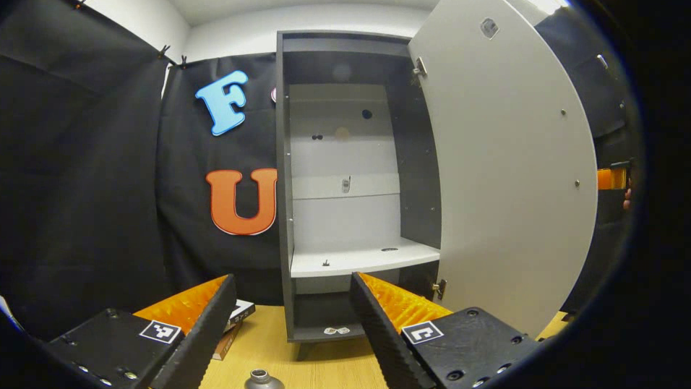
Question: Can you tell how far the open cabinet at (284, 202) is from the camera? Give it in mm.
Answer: 408 mm

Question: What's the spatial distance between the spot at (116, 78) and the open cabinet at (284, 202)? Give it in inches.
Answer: 36.2 in

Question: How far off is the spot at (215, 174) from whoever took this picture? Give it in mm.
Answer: 788 mm

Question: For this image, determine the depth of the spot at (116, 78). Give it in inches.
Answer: 17.4 in

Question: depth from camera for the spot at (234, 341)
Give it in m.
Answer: 0.504 m

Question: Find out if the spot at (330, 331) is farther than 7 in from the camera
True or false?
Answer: True

